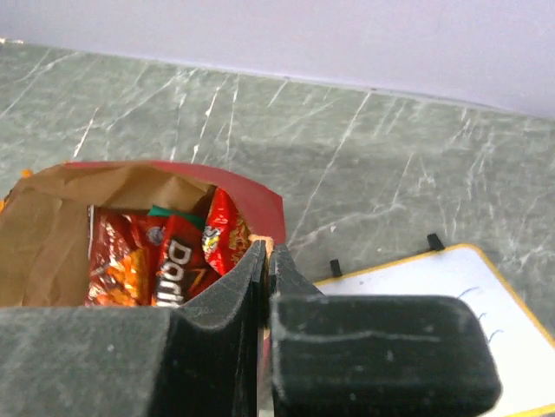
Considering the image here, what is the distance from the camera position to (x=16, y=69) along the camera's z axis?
695 millimetres

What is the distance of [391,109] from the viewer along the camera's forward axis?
1.903 ft

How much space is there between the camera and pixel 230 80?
632mm

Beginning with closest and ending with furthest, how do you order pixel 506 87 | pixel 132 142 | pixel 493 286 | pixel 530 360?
pixel 530 360 < pixel 493 286 < pixel 506 87 < pixel 132 142

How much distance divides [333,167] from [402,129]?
0.134 m

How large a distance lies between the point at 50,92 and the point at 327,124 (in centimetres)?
55.0

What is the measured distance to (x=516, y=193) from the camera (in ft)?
1.701

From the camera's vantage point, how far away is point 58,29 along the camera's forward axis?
65.9cm

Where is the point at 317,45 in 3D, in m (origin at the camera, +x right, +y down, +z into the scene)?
(0.053, -0.253, 0.535)

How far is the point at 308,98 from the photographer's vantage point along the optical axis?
23.75 inches

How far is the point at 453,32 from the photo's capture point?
1.459 feet

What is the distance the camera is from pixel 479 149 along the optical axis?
0.545 metres

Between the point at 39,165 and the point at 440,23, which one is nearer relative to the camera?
the point at 440,23

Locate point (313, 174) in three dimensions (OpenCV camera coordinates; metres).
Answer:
(0.048, -0.052, 0.561)

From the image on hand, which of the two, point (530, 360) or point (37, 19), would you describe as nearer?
point (530, 360)

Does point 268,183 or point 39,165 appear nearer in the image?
point 268,183

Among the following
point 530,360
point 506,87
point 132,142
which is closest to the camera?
point 530,360

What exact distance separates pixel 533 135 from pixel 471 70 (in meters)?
0.158

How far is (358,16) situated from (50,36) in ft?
2.045

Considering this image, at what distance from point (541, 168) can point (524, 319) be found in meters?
0.267

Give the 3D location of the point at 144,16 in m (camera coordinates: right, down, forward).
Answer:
(-0.234, -0.318, 0.565)

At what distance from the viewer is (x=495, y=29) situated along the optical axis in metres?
0.424

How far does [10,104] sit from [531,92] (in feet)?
3.053
